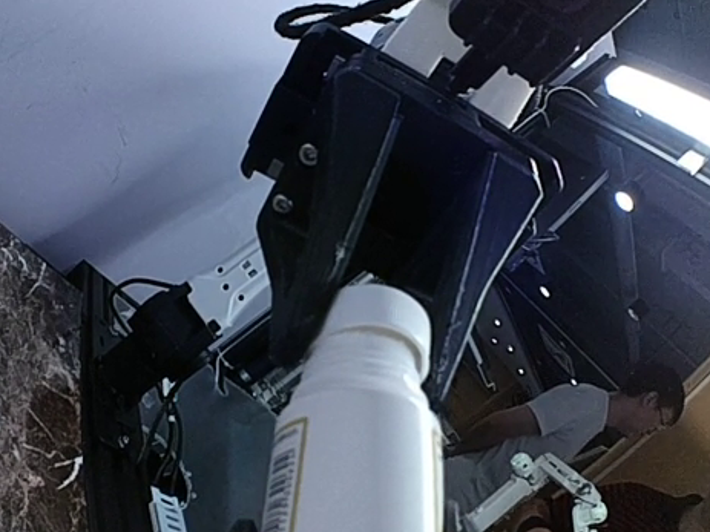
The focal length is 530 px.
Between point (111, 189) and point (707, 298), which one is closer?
point (111, 189)

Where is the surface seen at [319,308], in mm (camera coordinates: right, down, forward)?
(-8, 9, 114)

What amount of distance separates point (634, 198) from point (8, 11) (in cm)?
396.7

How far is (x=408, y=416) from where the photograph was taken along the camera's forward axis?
0.306 feet

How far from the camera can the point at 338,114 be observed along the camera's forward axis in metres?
0.13

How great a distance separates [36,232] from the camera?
624 mm

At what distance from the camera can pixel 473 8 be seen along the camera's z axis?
122mm

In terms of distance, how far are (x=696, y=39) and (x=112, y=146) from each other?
3320mm

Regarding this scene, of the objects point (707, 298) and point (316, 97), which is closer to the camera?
point (316, 97)

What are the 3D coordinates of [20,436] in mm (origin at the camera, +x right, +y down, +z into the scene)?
(-275, 142, 359)

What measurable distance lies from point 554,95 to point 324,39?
0.76 metres

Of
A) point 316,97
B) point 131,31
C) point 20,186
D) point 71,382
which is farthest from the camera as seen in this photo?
point 20,186

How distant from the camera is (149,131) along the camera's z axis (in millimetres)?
624

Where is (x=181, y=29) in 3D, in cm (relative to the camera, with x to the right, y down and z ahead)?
(-20.8, -28.4, 56.7)

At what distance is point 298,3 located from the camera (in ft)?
2.00

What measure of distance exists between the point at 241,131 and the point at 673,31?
3.24 metres

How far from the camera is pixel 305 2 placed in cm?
61.2

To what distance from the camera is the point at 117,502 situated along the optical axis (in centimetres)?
41.4

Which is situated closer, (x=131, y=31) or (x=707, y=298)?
(x=131, y=31)

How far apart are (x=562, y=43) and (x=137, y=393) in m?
0.54

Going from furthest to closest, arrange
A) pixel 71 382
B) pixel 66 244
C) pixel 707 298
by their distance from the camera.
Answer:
1. pixel 707 298
2. pixel 66 244
3. pixel 71 382

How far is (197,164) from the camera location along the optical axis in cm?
68.1

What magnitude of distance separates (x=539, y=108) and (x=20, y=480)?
0.87 metres
